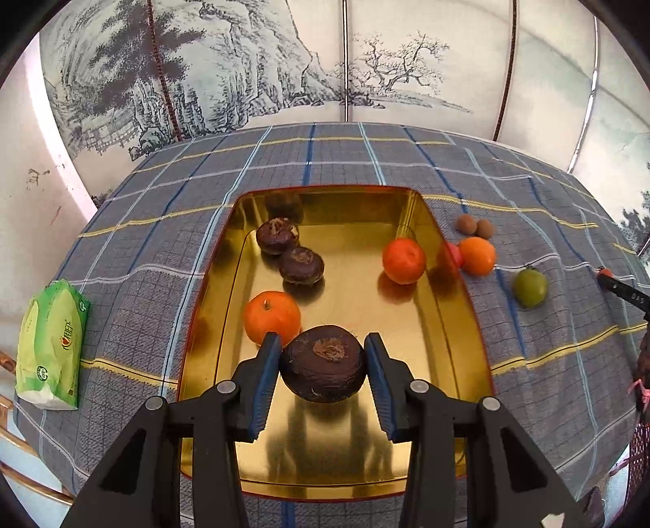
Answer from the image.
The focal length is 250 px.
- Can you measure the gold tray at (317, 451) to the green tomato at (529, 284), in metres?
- About 0.228 metres
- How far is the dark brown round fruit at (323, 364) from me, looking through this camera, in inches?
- About 3.8 inches
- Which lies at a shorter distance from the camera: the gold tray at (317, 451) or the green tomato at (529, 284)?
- The gold tray
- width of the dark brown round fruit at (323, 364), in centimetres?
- About 3.7 centimetres
